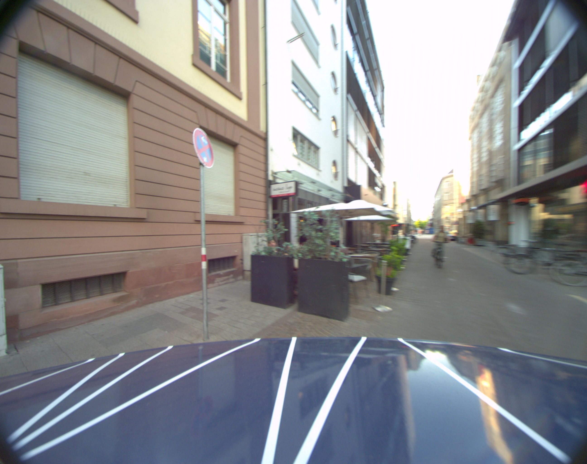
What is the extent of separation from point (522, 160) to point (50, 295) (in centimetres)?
2479

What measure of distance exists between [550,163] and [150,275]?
1984 cm

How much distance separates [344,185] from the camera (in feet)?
47.0

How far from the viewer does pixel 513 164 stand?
53.6 ft

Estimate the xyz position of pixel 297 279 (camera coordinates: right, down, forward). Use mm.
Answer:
(51, 902, 4136)

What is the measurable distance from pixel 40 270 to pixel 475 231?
24.8m

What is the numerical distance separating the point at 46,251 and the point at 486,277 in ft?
37.2

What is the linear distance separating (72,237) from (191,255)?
78.7 inches

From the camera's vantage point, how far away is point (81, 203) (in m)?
3.46

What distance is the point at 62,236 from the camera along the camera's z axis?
3125mm

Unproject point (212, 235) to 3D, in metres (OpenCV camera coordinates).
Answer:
(-2.13, 0.03, 5.39)

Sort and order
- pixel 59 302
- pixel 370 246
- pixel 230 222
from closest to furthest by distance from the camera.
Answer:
1. pixel 59 302
2. pixel 230 222
3. pixel 370 246

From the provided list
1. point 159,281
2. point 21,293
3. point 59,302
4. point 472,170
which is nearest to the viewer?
point 21,293

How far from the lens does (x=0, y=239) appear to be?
2.66 meters

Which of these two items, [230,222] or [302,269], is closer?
[302,269]

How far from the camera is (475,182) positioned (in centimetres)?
2965

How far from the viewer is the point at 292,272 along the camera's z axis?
4.06 meters

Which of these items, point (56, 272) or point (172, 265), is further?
point (172, 265)

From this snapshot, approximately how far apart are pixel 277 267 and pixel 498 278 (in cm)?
818

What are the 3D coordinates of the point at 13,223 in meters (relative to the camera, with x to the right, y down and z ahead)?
(-3.70, -0.14, 2.71)

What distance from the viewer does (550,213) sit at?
1430 cm

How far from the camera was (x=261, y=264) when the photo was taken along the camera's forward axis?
13.8 feet

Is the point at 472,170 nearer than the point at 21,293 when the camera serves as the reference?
No
